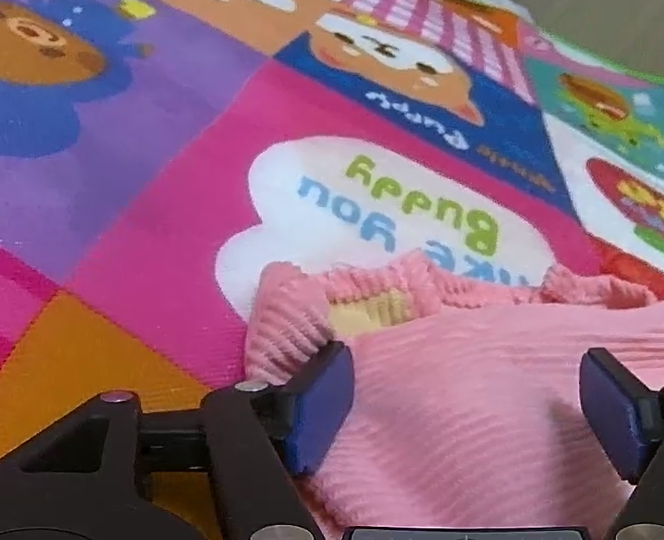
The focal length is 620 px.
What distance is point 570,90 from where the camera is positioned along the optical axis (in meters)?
0.598

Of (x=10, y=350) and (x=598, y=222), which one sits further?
(x=598, y=222)

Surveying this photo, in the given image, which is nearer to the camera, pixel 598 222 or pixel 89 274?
pixel 89 274

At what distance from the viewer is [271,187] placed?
0.709 ft

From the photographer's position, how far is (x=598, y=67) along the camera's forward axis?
0.666m

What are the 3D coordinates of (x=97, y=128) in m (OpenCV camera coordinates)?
(-0.080, -0.044, 0.192)

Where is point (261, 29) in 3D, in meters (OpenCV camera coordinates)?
(-0.045, -0.137, 0.340)

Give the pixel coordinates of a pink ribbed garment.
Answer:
[487, 374]

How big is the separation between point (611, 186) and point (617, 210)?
0.159 ft

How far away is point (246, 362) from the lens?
145 mm

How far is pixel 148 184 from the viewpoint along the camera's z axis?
18.1 cm

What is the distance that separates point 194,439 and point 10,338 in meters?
0.057

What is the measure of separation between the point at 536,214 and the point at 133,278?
0.748ft

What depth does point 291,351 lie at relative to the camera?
0.143 meters

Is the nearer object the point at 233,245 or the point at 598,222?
the point at 233,245

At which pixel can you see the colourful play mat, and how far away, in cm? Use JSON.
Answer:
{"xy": [129, 177], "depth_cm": 17.9}

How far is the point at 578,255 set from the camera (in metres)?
0.296

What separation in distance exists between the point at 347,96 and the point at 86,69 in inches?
5.71

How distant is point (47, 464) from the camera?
84mm
